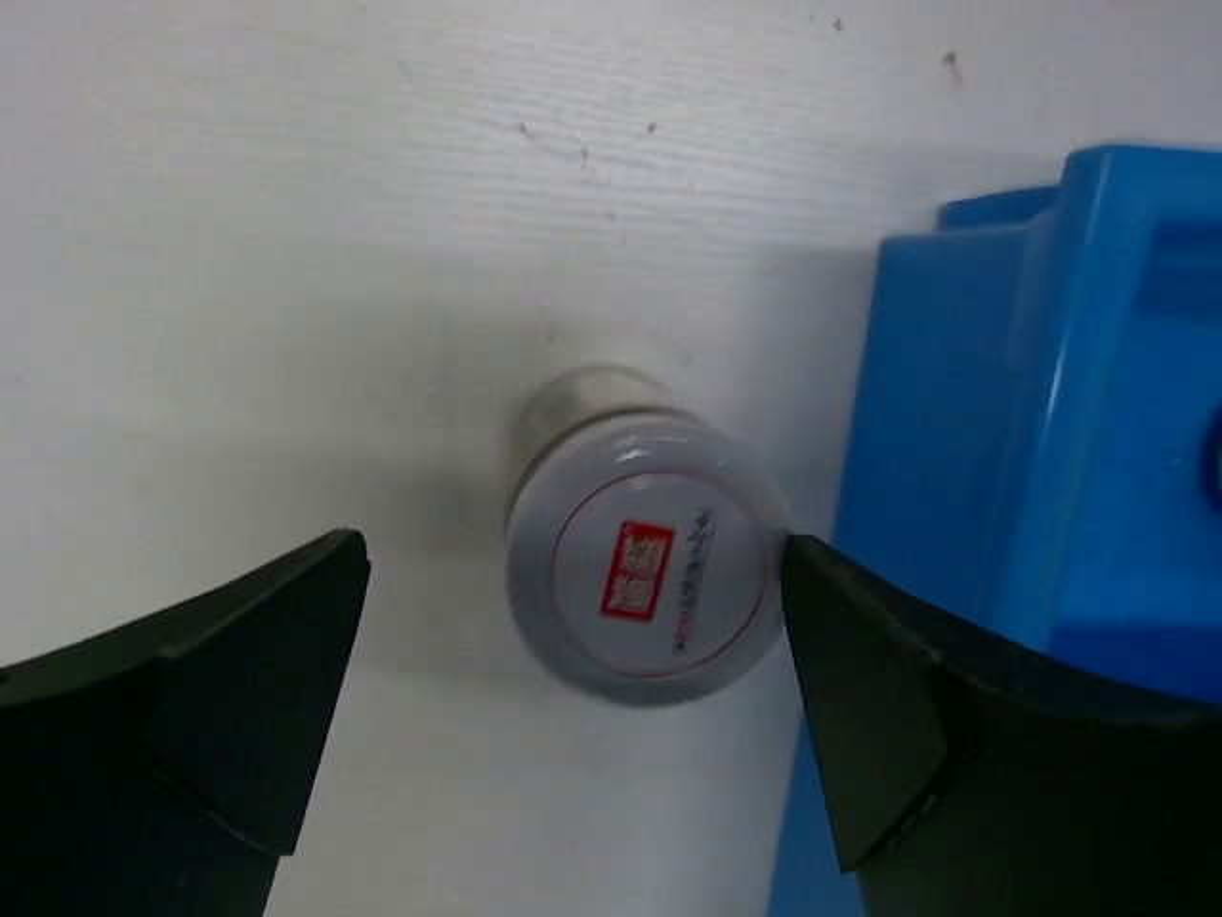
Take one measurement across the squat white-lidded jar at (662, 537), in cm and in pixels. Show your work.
Real size ≈ 5.5 cm
Endpoints: (506, 528), (781, 545)
Size in the image = √((781 - 506)² + (545 - 528)²) = 276 px
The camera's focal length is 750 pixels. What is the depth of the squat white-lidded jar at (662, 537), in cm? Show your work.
Distance from the camera = focal length × real size / size in the image = 750 × 5.5 / 276 = 14.9 cm
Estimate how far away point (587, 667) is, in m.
0.154
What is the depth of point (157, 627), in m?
0.094
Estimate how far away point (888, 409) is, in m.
0.213
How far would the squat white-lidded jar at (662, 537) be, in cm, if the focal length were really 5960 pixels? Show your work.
Distance from the camera = focal length × real size / size in the image = 5960 × 5.5 / 276 = 118.8 cm
